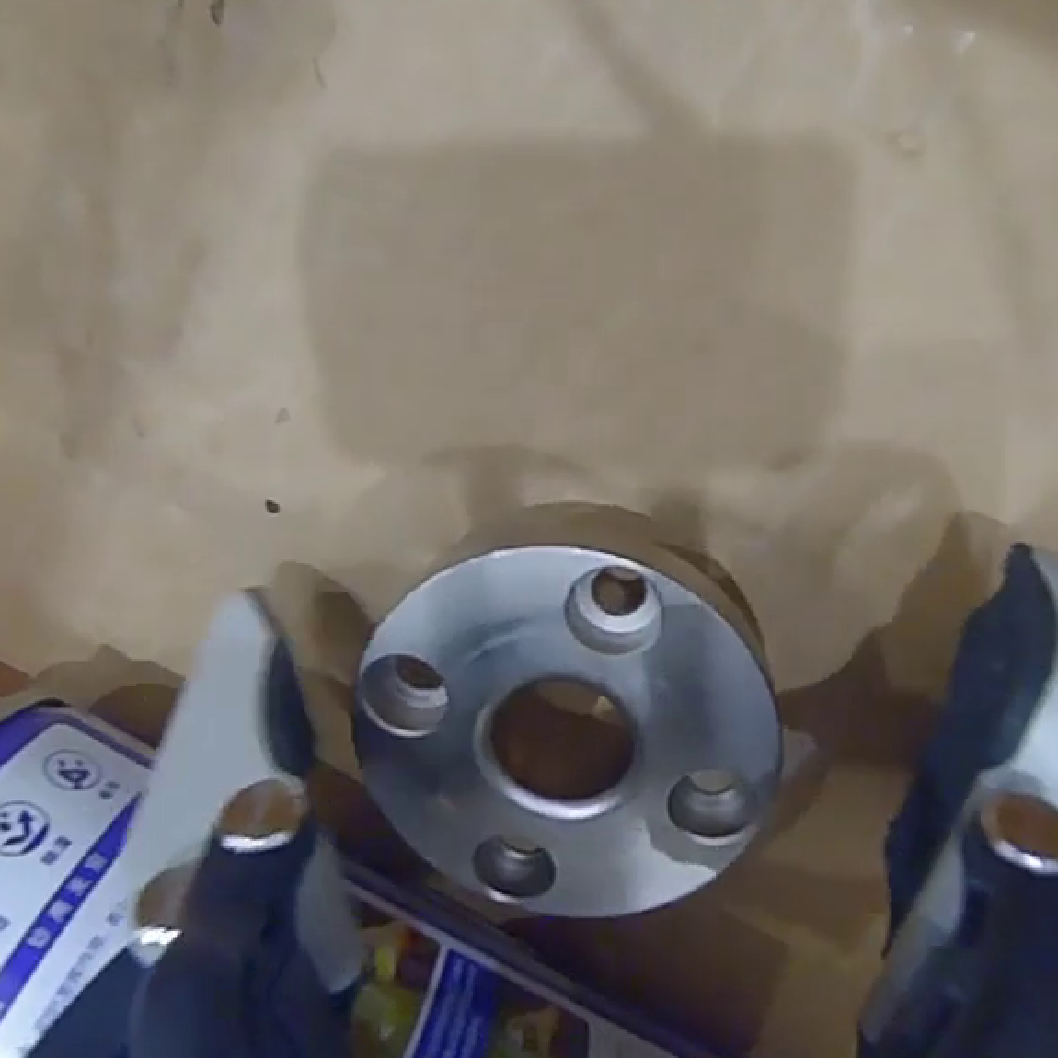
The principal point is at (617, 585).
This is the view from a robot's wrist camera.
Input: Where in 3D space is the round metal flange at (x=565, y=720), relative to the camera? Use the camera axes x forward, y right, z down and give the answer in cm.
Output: (12.2, -0.6, 1.8)
